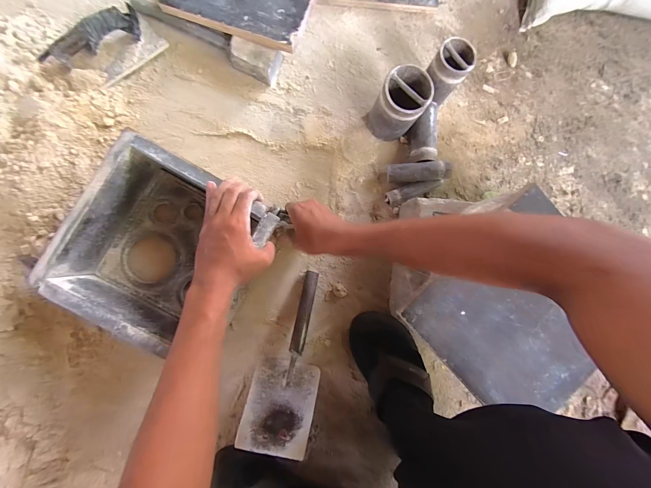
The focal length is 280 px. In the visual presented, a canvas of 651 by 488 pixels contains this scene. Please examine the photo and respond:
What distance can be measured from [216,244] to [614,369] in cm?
35.9

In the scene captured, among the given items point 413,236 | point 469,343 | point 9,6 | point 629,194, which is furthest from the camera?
point 629,194

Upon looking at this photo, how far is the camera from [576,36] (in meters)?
0.560

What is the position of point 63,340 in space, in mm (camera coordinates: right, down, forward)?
(-417, 153, 446)

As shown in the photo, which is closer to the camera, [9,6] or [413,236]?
[413,236]

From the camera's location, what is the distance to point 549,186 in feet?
1.784

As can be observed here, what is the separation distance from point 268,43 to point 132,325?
1.531 ft

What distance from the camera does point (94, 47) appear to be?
0.445m

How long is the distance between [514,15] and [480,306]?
0.600 m

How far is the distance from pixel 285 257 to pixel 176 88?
0.351 metres

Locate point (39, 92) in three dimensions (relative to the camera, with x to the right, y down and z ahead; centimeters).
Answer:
(-43.5, -23.0, 42.6)

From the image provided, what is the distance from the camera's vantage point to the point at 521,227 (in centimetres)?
23.8

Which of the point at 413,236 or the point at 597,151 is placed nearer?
the point at 413,236

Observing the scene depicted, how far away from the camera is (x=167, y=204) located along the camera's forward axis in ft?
1.527

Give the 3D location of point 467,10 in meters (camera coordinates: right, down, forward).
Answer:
(0.279, -0.460, 0.552)

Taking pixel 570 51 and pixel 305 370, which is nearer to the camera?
pixel 305 370

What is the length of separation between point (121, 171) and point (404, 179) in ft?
1.417

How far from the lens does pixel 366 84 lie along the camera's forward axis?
519mm

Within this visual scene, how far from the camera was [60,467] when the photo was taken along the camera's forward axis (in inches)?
17.09

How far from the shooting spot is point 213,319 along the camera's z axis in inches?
12.35

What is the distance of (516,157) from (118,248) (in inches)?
28.50

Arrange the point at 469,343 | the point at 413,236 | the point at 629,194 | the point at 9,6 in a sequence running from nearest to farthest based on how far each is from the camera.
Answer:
the point at 413,236 → the point at 469,343 → the point at 9,6 → the point at 629,194

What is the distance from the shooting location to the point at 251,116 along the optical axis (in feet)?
1.646
